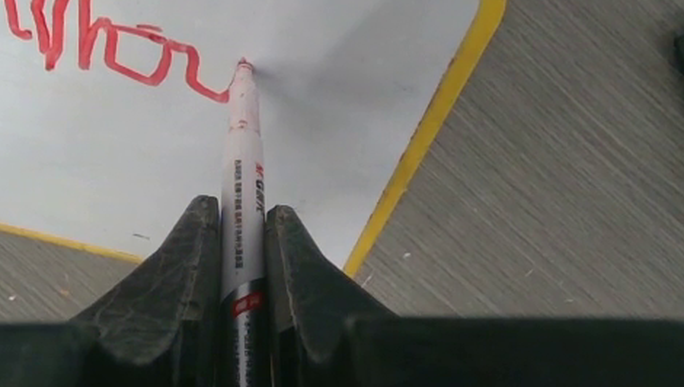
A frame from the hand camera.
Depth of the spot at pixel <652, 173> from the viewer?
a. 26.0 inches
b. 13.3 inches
b
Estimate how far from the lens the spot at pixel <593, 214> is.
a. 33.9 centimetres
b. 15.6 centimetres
a
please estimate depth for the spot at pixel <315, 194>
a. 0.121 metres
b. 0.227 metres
b
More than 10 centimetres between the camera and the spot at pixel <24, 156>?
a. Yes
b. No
a
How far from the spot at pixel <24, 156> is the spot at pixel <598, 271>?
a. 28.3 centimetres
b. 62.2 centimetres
a
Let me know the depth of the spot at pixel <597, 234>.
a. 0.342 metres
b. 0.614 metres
a
